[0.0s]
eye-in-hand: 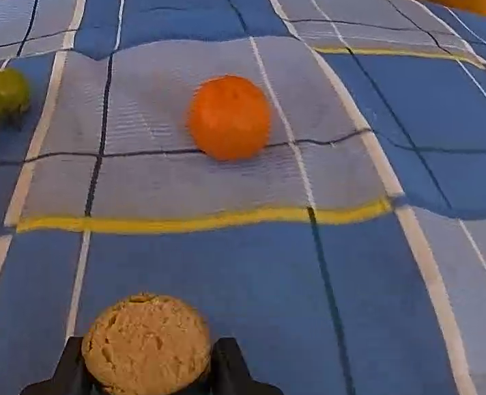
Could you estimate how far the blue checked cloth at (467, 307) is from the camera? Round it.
14 cm.
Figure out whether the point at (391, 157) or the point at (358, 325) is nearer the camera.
The point at (358, 325).
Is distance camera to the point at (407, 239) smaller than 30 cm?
Yes.
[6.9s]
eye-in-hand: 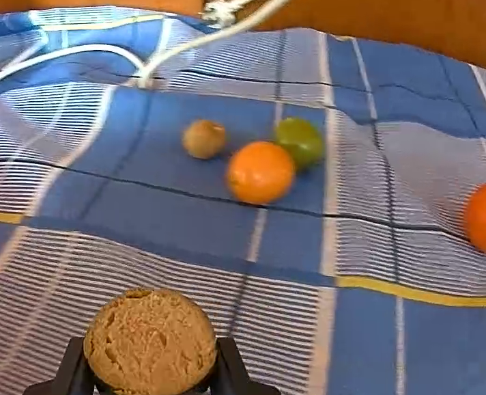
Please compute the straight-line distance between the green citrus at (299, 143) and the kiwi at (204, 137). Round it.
6 cm.
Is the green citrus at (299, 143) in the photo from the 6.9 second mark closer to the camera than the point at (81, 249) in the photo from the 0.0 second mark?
No.
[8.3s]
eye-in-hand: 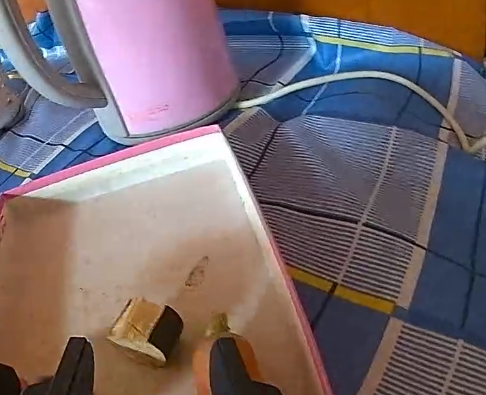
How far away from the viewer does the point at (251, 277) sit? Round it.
24 cm.
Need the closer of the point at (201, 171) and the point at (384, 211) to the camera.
The point at (384, 211).
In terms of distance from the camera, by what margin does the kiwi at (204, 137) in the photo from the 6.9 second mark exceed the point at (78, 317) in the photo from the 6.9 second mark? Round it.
9 cm.
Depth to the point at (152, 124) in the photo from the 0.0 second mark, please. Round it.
21 cm.
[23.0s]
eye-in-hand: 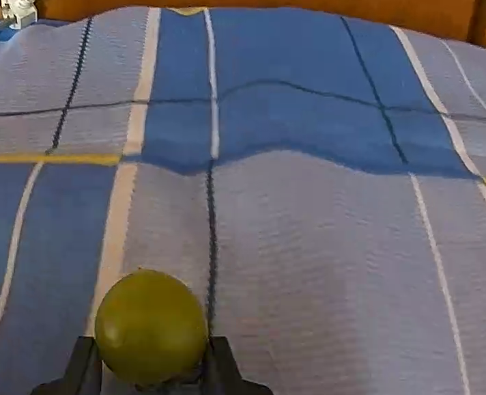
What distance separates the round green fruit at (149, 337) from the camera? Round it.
10 cm.
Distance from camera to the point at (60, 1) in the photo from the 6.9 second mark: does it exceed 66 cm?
No.
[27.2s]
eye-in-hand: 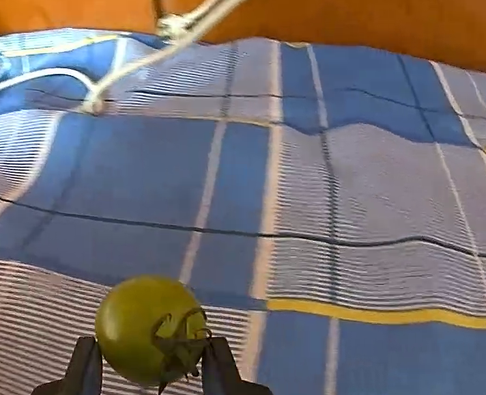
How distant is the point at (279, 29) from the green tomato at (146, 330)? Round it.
40 cm.
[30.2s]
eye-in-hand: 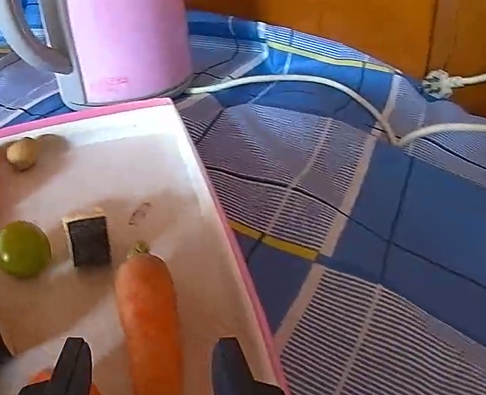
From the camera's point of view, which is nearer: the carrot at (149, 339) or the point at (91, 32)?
The carrot at (149, 339).
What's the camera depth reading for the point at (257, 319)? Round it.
18 cm.
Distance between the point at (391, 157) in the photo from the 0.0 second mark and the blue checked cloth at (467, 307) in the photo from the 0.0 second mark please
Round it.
8 cm.
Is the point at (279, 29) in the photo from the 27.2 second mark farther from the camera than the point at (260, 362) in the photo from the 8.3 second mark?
Yes.
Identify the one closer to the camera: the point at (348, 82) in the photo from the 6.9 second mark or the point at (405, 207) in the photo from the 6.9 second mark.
The point at (405, 207) in the photo from the 6.9 second mark.
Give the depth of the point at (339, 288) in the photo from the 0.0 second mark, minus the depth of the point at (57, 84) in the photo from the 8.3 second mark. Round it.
-14 cm.
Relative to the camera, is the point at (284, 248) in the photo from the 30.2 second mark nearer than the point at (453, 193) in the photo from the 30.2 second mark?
Yes.
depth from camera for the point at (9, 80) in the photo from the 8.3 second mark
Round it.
46 cm.
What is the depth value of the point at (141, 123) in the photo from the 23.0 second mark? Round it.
20 cm.
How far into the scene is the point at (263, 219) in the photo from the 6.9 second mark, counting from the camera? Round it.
24 cm.
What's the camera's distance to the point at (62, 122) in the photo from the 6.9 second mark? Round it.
31 cm.
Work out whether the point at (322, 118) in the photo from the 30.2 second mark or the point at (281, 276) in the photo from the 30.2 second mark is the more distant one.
The point at (322, 118) in the photo from the 30.2 second mark.
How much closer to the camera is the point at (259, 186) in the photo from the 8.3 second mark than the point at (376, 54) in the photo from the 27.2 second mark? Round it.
9 cm.
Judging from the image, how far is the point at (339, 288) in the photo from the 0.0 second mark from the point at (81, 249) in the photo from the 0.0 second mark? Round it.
10 cm.
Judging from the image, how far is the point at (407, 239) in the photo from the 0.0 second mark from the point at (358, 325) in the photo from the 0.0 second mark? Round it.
5 cm.
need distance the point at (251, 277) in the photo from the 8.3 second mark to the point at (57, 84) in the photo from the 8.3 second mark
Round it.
20 cm.
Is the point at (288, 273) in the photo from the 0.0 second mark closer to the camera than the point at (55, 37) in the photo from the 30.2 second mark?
Yes.
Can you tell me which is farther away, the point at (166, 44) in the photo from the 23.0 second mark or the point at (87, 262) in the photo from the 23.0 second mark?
The point at (166, 44) in the photo from the 23.0 second mark.
